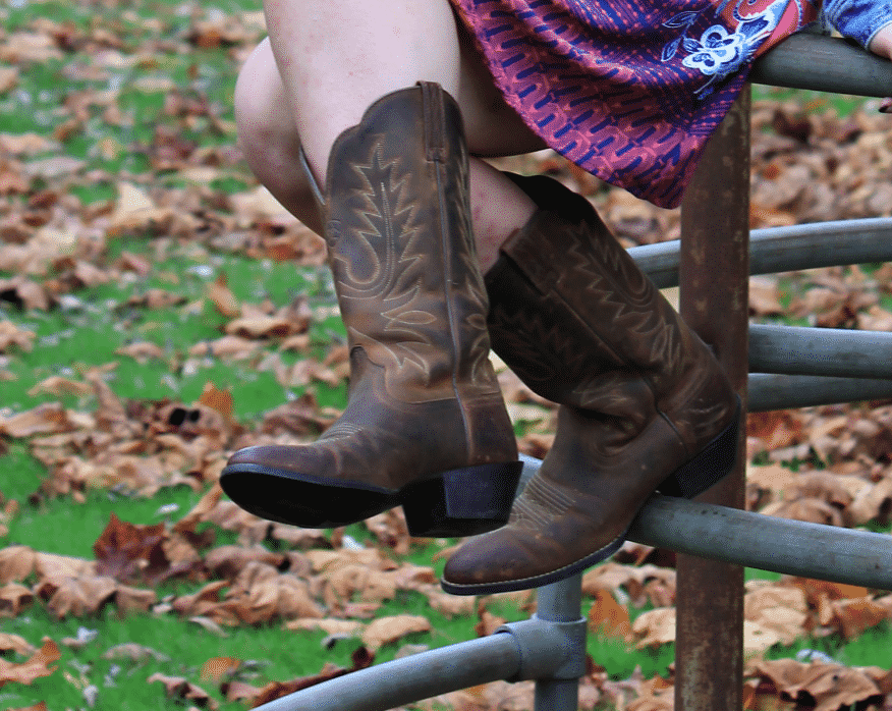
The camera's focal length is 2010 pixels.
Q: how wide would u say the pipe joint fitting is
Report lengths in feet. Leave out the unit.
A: 0.2
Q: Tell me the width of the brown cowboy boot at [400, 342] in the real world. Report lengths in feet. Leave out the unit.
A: 0.4
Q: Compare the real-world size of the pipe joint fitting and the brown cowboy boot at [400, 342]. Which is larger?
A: brown cowboy boot
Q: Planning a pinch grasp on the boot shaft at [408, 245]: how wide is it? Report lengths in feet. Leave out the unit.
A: 0.4
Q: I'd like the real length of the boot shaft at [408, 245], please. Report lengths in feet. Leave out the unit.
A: 0.8
